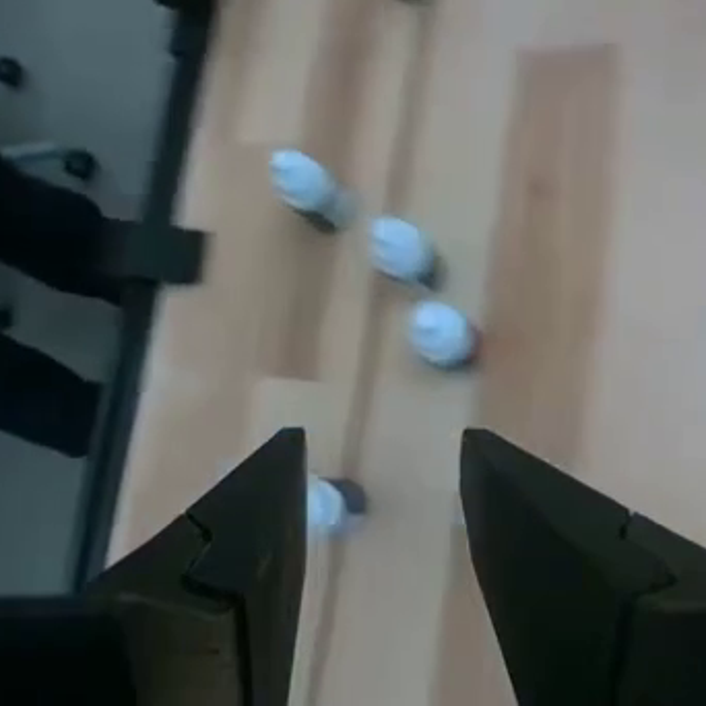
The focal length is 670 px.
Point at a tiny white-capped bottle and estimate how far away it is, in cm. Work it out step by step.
Pixel: (306, 186)
Edge pixels: (294, 210), (325, 168)
Apparent size = √((325 - 294)² + (210 - 168)²) = 52 px
Actual size ≈ 1.9 cm
Distance = focal length × actual size / apparent size = 670 × 1.9 / 52 = 24.5 cm
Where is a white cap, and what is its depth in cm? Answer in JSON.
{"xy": [438, 325], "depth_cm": 20.3}
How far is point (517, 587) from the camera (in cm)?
8.3
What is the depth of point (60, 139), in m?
1.546
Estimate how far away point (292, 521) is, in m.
0.083
